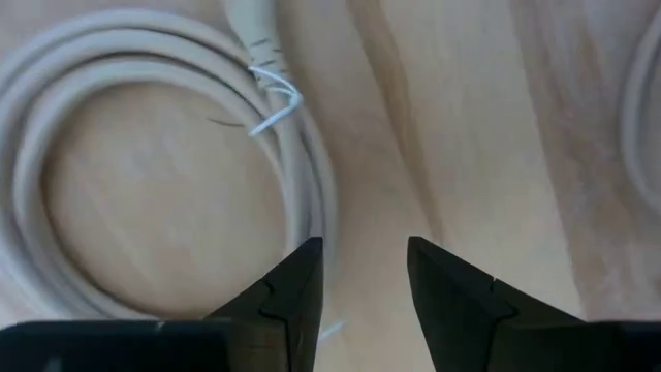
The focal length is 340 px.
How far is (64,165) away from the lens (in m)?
0.131

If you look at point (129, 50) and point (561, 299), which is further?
point (561, 299)

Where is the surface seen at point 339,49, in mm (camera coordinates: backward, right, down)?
(-114, 2, -48)

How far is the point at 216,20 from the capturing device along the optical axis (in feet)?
0.373

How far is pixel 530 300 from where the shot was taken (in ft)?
0.214

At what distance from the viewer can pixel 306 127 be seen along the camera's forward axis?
0.120 meters

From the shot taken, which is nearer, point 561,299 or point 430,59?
point 430,59

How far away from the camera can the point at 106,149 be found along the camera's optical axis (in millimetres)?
128

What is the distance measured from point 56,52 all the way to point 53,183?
0.051m

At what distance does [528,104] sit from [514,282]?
0.070 m

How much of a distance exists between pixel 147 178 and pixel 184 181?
0.015 meters

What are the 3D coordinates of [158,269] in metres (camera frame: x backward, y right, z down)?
(-0.142, -0.075, 0.034)

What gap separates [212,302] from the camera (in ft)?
0.476

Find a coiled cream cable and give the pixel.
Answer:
[156, 155]

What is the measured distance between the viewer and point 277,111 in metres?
0.116

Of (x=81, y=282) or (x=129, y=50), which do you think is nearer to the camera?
(x=129, y=50)

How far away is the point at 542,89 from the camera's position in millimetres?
114

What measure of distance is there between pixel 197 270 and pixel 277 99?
0.080 meters
